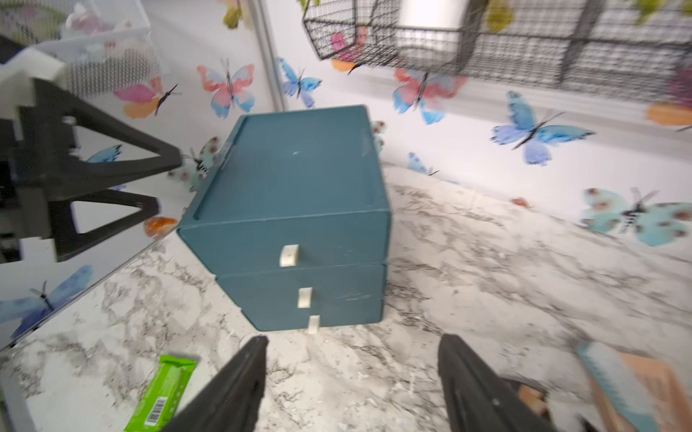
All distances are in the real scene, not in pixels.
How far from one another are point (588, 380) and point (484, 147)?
1.237 ft

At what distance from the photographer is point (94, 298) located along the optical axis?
1.388 feet

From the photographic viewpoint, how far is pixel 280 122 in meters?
0.33

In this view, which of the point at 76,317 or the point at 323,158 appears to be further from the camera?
the point at 76,317

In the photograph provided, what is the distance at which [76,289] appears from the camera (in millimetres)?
476

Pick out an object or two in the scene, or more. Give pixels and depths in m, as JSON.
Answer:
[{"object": "lone green packet", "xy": [162, 396], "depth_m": 0.307}]

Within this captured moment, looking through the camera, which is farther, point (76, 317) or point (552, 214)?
point (552, 214)

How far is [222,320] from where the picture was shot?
0.38 meters

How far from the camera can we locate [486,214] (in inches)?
19.53

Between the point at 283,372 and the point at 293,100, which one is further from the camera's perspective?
the point at 293,100

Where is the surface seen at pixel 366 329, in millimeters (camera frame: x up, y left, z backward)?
(-159, -28, -359)

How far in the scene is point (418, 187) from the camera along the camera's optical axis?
0.57 meters

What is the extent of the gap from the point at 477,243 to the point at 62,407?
0.66 meters

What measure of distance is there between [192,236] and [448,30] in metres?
0.34

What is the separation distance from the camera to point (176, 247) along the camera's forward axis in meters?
0.49

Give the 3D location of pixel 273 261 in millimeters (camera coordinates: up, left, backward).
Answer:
(-44, 74, -241)

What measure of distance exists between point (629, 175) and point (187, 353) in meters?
0.74

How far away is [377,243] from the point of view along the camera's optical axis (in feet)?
0.75
